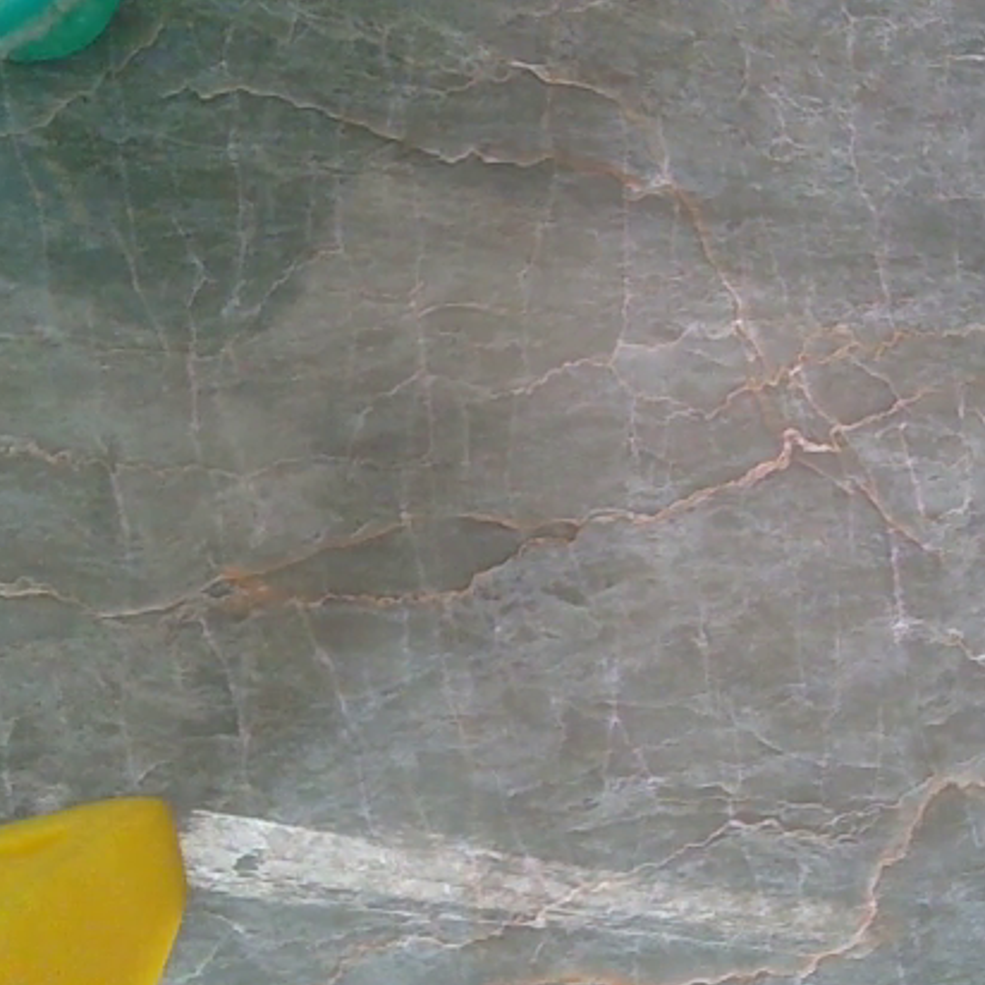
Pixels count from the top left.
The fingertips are 11.5 cm off the floor.
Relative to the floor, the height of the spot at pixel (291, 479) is 0.0 cm.
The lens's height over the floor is 20.4 cm.
